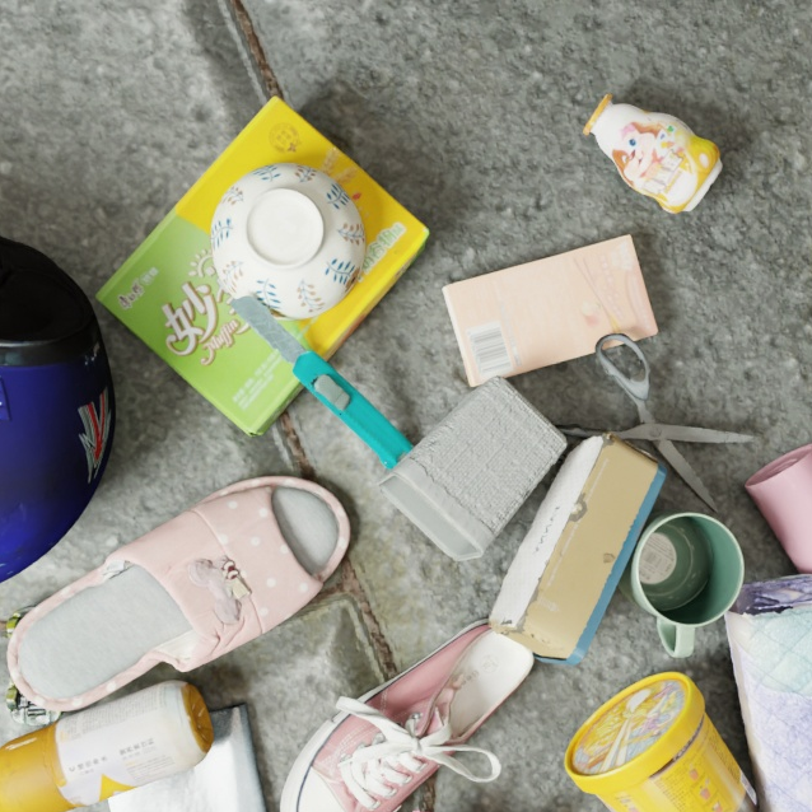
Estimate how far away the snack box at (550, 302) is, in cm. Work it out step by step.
Opposite edges: (456, 337), (645, 284)
Actual size ≈ 15.8 cm
Apparent size = sqrt((645 - 456)^2 + (337 - 284)^2) = 196 px
Focal length ≈ 1170 px
Distance = focal length * actual size / apparent size = 1170 * 15.8 / 196 = 94.3 cm
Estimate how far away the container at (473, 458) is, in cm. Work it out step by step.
Opposite edges: (418, 530), (538, 411)
Actual size ≈ 13.0 cm
Apparent size = sqrt((538 - 418)^2 + (530 - 411)^2) = 169 px
Distance = focal length * actual size / apparent size = 1170 * 13.0 / 169 = 90.0 cm
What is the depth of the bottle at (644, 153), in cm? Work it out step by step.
Opposite edges: (592, 113), (708, 191)
Actual size ≈ 11.1 cm
Apparent size = sqrt((708 - 592)^2 + (191 - 113)^2) = 140 px
Distance = focal length * actual size / apparent size = 1170 * 11.1 / 140 = 92.8 cm
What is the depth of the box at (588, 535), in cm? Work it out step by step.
Opposite edges: (627, 442), (531, 652)
Actual size ≈ 17.5 cm
Apparent size = sqrt((627 - 531)^2 + (652 - 442)^2) = 231 px
Distance = focal length * actual size / apparent size = 1170 * 17.5 / 231 = 88.6 cm
